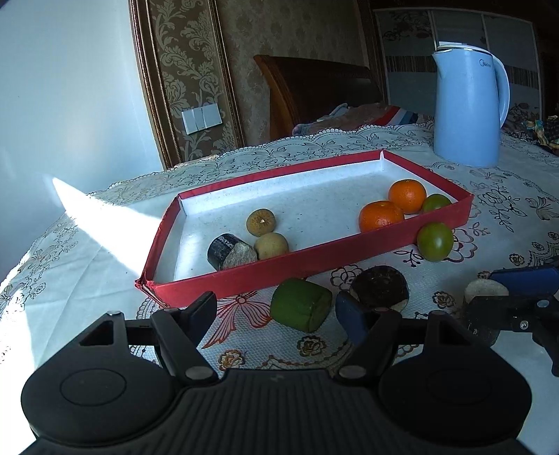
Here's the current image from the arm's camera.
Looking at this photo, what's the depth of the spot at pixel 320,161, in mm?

about 358mm

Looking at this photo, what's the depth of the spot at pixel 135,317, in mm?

about 193mm

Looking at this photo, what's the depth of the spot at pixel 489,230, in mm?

about 210mm

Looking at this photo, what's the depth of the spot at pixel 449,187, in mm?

about 246mm

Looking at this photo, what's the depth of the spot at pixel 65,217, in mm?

about 487mm

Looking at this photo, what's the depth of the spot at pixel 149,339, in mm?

about 88mm

